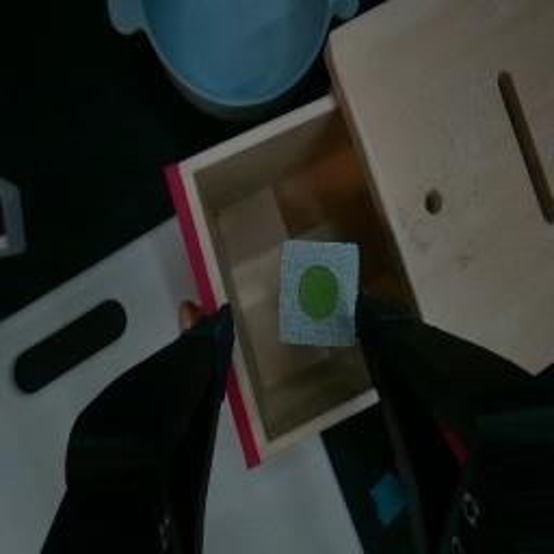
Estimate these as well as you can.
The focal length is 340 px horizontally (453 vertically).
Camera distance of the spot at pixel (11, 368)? 23.5 cm.
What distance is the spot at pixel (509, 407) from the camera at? 7.1 cm.
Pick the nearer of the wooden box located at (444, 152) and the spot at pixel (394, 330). The spot at pixel (394, 330).
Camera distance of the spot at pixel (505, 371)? 8.1 cm.
